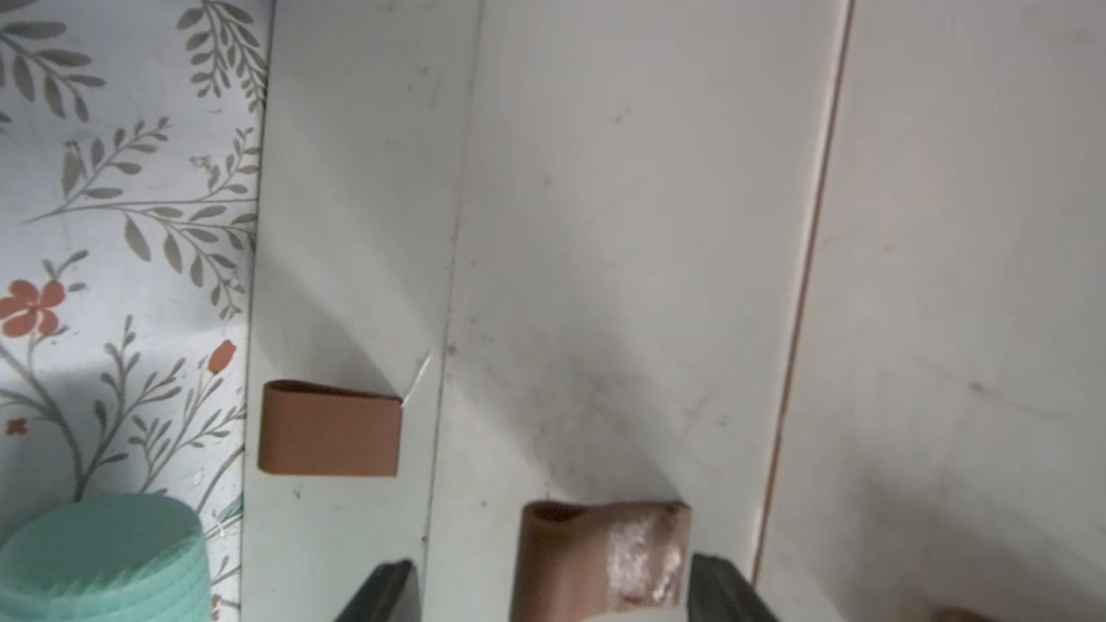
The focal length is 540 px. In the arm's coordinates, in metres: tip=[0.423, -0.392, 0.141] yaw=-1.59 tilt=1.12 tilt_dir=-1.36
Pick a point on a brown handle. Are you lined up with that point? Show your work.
Brown handle: at (595, 570)
Spot straight below the gripper: (547, 586)
Gap right in the picture ≈ 0.007 m
Gap up in the picture ≈ 0.000 m
Picture right, in the arm's axes = (cos(yaw), sin(yaw)) = (cos(-1.59), sin(-1.59)) = (-0.019, -1.000)
Picture up, in the arm's axes = (-sin(yaw), cos(yaw)) = (1.000, -0.019)
Move = gap right · picture right + gap up · picture up = 0.007 · (-0.019, -1.000) + 0.000 · (1.000, -0.019) = (0.000, -0.007) m
New position = tip + move = (0.423, -0.392) + (0.000, -0.007) = (0.423, -0.399) m
Length of the move = √(0.000² + (-0.007)²) = 0.007 m
Lined up (within 0.02 m)? 0.007 < 0.02, so yes
